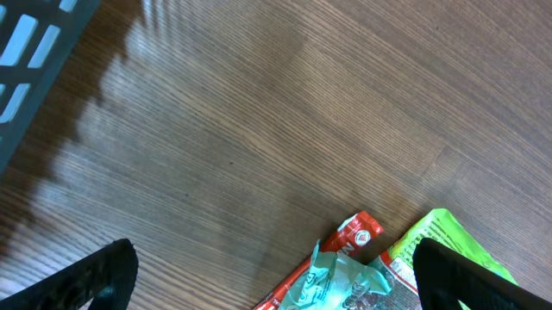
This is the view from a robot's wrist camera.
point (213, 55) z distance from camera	8.6 in
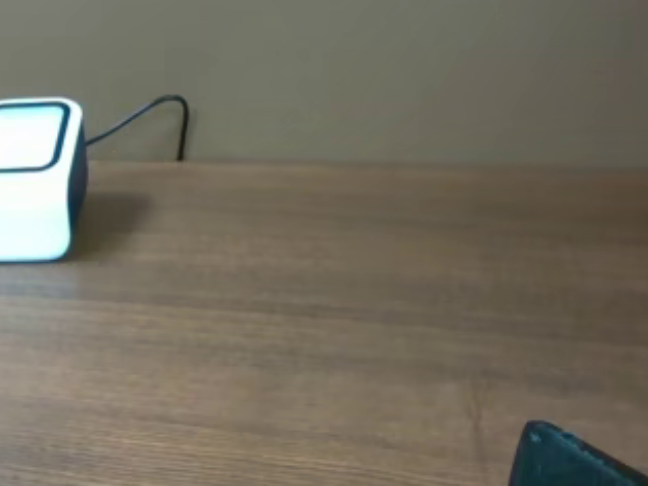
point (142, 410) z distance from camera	13.5 in
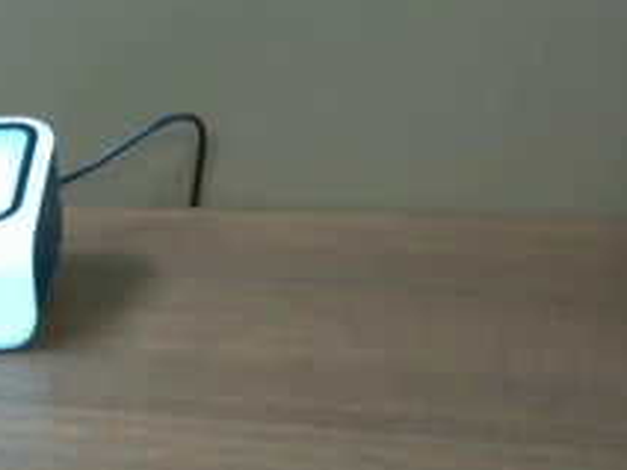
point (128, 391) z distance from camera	17.5 in
